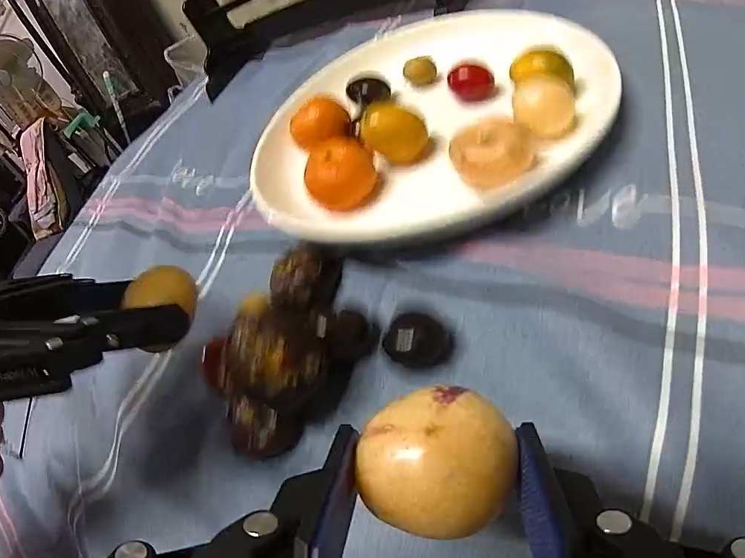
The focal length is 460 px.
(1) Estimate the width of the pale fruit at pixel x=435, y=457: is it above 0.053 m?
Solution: no
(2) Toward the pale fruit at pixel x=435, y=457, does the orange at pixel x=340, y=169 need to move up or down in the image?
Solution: down
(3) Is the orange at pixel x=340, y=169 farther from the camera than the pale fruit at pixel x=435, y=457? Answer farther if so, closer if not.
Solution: farther
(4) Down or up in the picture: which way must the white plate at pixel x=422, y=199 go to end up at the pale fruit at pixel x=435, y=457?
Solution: down
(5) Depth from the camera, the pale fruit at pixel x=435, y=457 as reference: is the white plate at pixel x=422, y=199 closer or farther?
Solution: farther
